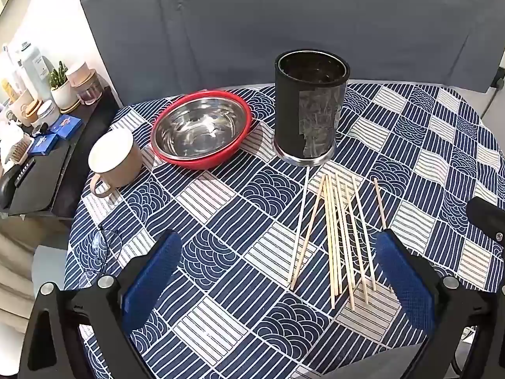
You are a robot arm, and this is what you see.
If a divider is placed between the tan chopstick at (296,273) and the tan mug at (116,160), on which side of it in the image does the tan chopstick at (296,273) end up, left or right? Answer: Right
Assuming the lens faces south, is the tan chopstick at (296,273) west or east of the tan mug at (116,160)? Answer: West
